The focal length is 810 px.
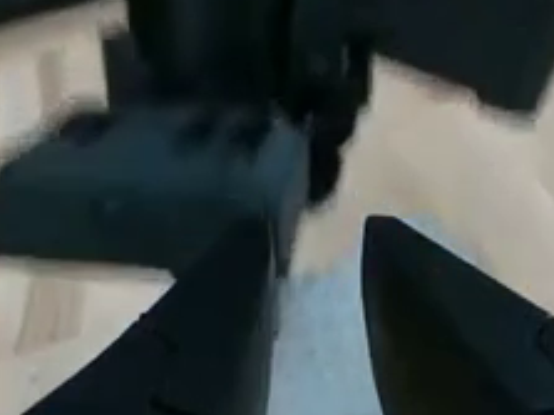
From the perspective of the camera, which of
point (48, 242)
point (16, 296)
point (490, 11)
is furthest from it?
point (16, 296)

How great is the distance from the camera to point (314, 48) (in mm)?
185

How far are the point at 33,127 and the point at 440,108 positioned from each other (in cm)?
23.2

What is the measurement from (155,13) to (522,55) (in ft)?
0.28

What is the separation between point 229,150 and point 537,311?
66 millimetres

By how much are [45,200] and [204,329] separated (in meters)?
0.07

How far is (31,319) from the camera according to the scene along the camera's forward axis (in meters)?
0.37

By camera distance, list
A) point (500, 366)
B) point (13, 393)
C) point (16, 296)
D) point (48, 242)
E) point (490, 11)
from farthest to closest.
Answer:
point (16, 296), point (13, 393), point (490, 11), point (48, 242), point (500, 366)

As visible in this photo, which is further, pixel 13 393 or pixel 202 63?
pixel 13 393

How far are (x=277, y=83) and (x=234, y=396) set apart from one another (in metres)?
0.13

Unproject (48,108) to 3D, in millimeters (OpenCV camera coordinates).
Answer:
(-137, -60, 478)

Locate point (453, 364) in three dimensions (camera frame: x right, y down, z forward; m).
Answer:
(0.016, 0.014, 0.078)

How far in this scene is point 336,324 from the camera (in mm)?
345

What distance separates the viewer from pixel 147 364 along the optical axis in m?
0.07

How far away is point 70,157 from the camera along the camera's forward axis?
135 mm

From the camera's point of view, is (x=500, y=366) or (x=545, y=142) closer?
(x=500, y=366)

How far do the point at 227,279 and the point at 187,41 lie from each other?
4.24 inches

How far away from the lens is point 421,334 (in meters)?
0.09

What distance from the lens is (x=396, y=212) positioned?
38.2cm

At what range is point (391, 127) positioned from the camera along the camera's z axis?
0.42 m

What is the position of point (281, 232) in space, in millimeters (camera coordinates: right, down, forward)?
(1, 4, 135)

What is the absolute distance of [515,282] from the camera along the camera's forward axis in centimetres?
34.6
